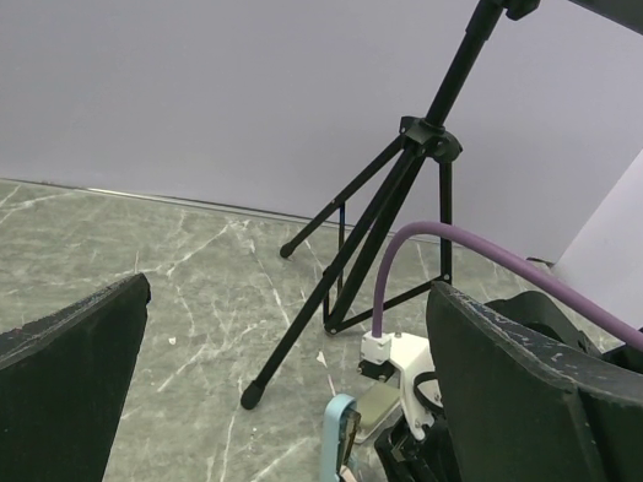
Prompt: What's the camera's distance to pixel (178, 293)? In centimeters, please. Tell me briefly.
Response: It's about 58.8 centimetres away.

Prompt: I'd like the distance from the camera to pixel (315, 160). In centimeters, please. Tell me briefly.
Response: Somewhere near 77.9 centimetres.

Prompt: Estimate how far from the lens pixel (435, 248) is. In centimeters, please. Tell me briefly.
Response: Close to 91.8 centimetres.

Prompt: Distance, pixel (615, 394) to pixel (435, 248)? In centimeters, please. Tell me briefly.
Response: My estimate is 87.2 centimetres.

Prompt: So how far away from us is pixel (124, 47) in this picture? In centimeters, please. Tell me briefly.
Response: Approximately 60.9 centimetres.

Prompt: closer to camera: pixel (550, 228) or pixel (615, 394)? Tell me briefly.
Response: Pixel (615, 394) is nearer.

